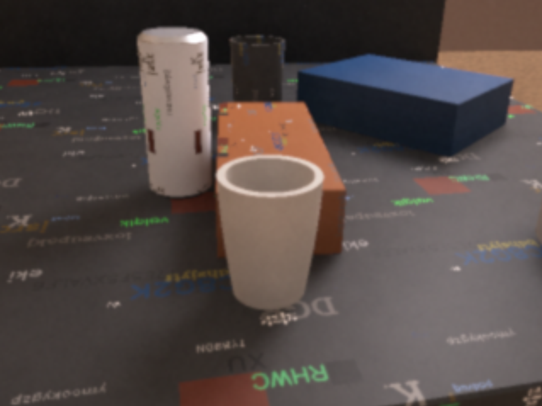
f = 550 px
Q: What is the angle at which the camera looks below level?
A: About 26 degrees
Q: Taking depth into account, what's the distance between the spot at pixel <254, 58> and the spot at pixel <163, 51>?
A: About 23.1 cm
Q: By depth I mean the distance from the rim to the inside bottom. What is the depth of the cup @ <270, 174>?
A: About 7.5 cm
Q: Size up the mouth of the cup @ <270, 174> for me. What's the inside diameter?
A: About 5.2 cm
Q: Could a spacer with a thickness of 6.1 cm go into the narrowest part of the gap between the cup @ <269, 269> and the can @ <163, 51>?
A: Yes
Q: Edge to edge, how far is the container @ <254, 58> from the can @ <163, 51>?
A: About 17.3 cm
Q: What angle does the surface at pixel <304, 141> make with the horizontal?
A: About 0 degrees
